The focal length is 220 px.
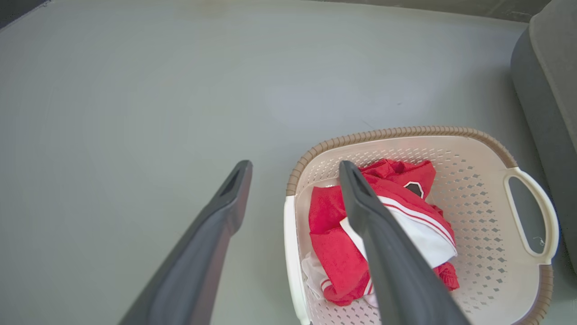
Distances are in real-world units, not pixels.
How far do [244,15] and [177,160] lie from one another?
0.31 m

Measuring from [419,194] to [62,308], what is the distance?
1.712 ft

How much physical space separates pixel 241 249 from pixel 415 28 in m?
0.56

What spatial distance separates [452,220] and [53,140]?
2.049ft

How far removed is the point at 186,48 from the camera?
40.2 cm

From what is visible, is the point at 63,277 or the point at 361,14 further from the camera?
the point at 361,14

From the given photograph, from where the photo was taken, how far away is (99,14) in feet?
1.33

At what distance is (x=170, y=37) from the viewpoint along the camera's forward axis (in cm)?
40.5

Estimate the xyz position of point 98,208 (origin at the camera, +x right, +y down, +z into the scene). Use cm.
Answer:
(-28.1, 8.0, 31.9)

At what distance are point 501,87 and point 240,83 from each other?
0.55 m

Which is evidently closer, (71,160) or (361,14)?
(71,160)

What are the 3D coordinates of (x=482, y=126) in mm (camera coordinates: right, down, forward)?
(384, -56, 416)

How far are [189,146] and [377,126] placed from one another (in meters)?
0.33

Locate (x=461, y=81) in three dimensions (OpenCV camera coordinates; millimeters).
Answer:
(363, -153, 443)

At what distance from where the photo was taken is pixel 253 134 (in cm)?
37.1

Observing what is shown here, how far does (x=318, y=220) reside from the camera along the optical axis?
0.925ft

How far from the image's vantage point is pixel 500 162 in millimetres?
244

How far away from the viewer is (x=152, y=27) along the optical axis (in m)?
0.41

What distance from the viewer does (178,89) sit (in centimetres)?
38.0

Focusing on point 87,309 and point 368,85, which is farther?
point 368,85

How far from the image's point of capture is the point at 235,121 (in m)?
0.37
